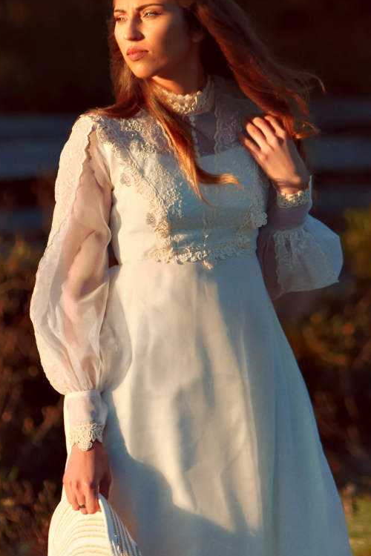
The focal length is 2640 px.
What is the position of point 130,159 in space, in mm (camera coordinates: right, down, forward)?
(-118, -256, 5713)

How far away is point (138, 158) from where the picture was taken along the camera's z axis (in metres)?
5.71

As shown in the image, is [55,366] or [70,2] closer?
[55,366]

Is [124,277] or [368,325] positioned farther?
[368,325]

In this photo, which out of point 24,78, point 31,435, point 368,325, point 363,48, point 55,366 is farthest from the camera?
point 363,48

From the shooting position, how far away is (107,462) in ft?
18.6

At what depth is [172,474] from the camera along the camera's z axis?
5.65m

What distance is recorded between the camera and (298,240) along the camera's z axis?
19.8ft

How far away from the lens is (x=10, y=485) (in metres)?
10.6

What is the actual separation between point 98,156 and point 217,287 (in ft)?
1.28

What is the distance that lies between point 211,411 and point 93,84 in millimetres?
18726

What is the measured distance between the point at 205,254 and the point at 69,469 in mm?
558

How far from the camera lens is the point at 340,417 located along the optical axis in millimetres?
13812

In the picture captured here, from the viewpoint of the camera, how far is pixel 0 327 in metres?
11.9

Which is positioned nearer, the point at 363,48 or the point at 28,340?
the point at 28,340

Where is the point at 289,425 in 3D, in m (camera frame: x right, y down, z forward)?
(0.23, 0.33, 5.85)

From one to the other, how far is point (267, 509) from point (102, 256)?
666mm

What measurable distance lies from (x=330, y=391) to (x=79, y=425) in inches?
322

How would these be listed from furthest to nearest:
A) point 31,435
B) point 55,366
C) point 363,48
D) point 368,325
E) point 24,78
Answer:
point 363,48 → point 24,78 → point 368,325 → point 31,435 → point 55,366

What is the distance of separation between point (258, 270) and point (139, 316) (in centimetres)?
37

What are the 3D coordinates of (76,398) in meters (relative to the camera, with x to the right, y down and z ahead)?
(-0.23, 0.26, 5.66)

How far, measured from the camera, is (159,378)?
568 cm

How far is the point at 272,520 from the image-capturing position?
5.78 metres
